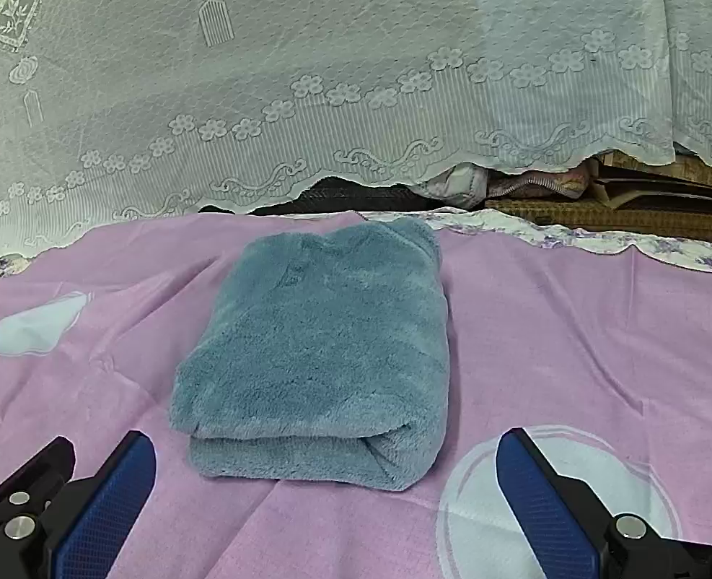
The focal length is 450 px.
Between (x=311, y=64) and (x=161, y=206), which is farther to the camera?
(x=161, y=206)

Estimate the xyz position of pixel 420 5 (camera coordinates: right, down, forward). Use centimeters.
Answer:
(10.0, -41.4, 54.9)

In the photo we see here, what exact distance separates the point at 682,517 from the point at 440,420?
0.577ft

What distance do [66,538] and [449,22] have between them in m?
0.678

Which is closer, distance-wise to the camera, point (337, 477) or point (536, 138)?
point (337, 477)

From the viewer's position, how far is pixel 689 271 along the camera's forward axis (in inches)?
15.48

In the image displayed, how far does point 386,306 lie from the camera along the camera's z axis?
30.9 centimetres

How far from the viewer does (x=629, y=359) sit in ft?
1.085

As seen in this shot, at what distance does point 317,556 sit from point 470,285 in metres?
0.304

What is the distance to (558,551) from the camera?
76 mm

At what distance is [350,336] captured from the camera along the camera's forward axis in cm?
27.7

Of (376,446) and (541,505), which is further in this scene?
(376,446)

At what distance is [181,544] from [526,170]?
62.0cm

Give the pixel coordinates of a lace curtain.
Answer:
[361,37]

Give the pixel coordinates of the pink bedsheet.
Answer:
(578,348)

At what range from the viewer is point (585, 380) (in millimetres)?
322

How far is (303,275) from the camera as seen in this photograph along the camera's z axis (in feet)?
1.123

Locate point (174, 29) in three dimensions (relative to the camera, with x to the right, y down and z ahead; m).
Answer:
(-0.298, -0.446, 0.615)

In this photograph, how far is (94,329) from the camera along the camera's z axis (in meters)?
0.421
